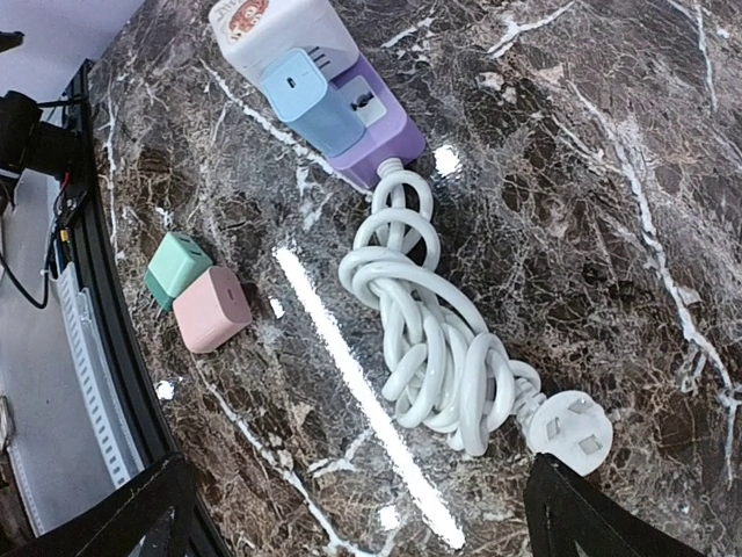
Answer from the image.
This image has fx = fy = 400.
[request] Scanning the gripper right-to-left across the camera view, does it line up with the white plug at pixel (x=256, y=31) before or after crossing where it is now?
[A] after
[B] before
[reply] [A]
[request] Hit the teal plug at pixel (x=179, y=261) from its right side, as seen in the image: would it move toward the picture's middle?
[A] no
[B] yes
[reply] [A]
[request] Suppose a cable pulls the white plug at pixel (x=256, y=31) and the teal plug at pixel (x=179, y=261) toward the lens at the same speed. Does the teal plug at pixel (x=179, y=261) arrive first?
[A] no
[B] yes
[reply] [A]
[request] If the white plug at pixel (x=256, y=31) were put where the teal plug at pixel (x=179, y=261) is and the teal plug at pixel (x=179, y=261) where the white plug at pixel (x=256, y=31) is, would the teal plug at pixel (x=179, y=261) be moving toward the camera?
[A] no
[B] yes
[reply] [B]
